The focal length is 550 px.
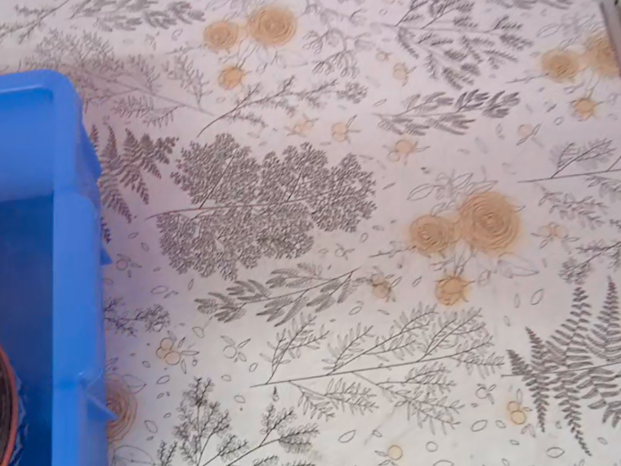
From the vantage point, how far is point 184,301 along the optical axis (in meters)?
0.356

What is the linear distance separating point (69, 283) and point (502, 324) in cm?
26.3

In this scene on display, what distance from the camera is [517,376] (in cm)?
34.9

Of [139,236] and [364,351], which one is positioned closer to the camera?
[364,351]

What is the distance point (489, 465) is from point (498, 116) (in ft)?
0.770

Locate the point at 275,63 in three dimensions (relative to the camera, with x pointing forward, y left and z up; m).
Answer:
(0.444, 0.030, 0.119)

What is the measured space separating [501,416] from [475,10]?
0.984 feet

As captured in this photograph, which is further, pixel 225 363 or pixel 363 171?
pixel 363 171

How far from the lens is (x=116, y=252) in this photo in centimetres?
36.8

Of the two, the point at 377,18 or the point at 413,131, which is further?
the point at 377,18

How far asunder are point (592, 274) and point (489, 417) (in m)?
0.118

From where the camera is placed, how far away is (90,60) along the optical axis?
1.432 ft

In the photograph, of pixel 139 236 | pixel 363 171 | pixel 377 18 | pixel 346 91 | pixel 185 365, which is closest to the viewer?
pixel 185 365

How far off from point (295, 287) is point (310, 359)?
4.7 cm

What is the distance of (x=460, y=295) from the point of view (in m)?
0.370

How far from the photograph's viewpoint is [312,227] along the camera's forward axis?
385mm

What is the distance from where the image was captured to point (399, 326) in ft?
1.173

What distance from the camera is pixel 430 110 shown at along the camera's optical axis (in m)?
0.431

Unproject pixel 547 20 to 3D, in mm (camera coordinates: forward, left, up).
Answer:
(474, -180, 151)

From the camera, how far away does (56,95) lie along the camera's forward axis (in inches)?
11.86

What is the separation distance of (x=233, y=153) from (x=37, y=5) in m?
0.212

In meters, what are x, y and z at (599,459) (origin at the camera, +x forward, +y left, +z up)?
(0.330, -0.169, -0.127)

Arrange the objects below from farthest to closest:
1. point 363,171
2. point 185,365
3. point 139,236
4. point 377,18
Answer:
point 377,18 > point 363,171 > point 139,236 > point 185,365
